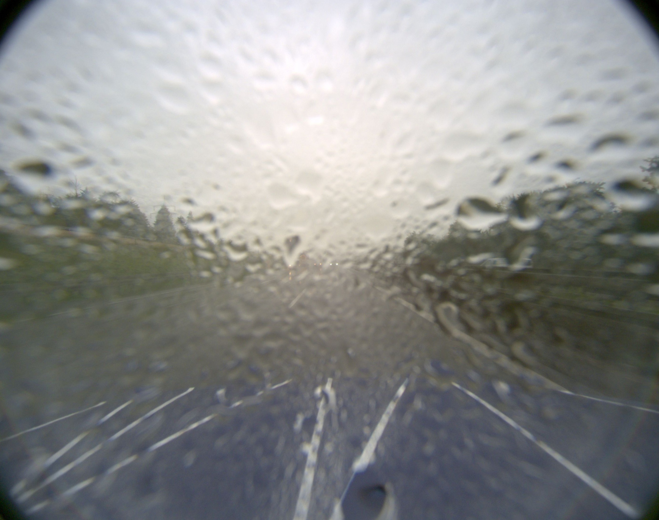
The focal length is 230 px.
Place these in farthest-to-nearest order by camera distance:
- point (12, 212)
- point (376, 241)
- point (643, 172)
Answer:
point (12, 212), point (643, 172), point (376, 241)

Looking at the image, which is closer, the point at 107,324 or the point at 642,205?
the point at 107,324

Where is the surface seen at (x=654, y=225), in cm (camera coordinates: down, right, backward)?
(-339, 2948, -2108)

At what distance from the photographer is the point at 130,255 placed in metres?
21.3

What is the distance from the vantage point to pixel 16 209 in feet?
190

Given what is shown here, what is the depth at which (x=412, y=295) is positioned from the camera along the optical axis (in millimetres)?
10914

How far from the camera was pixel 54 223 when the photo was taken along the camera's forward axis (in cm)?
6768

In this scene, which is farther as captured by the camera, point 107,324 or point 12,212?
point 12,212

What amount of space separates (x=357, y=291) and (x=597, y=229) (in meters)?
31.8

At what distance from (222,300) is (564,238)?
4085 cm

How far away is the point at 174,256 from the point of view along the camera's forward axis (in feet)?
88.5

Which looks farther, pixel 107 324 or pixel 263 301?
pixel 263 301

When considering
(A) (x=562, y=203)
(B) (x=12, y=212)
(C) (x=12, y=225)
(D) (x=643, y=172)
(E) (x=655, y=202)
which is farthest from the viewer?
(B) (x=12, y=212)

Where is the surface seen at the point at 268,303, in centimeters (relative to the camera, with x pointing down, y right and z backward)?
(161, -245, -917)

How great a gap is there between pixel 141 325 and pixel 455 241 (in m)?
59.0

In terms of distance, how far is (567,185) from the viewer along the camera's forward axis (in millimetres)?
31533

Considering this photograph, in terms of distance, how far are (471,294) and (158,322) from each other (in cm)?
904

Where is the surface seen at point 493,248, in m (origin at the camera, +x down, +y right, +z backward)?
(-2.58, 29.14, -41.40)

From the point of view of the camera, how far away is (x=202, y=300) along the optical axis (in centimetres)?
996

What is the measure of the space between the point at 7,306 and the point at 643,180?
45835 mm

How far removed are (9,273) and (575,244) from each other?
161 feet

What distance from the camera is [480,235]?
5470 centimetres

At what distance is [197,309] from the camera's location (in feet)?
27.0
